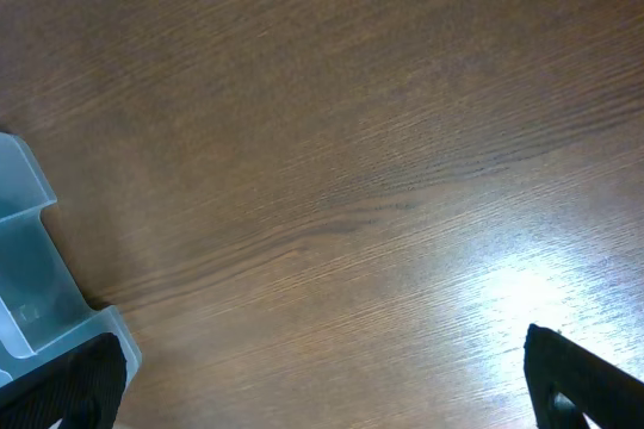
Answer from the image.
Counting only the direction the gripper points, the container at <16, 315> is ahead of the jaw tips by 135 millimeters.
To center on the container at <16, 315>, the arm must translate left.
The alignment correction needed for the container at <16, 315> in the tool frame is 200 millimeters left and 101 millimeters down.
